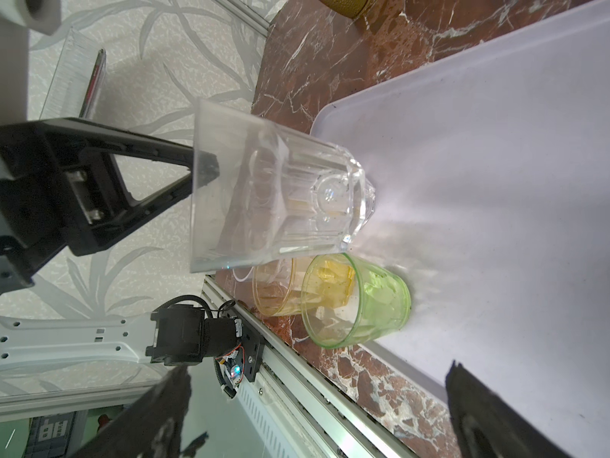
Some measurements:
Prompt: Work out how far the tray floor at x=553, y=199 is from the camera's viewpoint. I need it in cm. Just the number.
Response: 16.4

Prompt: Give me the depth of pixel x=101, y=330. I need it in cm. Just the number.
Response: 37.6

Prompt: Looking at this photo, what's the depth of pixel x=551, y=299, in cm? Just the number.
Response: 15.6

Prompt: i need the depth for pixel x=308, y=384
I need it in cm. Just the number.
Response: 33.0

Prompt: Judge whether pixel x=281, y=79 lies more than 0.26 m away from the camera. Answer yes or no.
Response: yes

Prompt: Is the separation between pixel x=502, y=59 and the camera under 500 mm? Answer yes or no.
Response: yes

